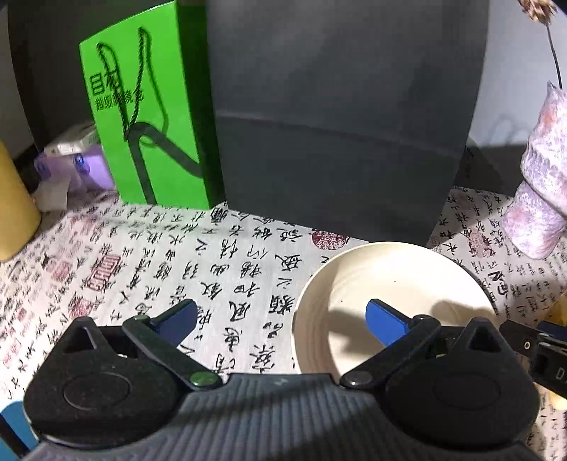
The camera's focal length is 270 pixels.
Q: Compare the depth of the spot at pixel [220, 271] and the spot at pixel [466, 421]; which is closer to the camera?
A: The spot at pixel [466, 421].
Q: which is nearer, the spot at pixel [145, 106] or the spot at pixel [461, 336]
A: The spot at pixel [461, 336].
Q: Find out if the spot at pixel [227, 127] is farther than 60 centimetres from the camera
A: Nope.
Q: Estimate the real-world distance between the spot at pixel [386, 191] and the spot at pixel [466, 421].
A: 24.2 centimetres.
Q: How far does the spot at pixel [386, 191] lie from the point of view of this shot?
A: 25.2 centimetres.
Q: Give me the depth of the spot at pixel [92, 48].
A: 20.9 centimetres.
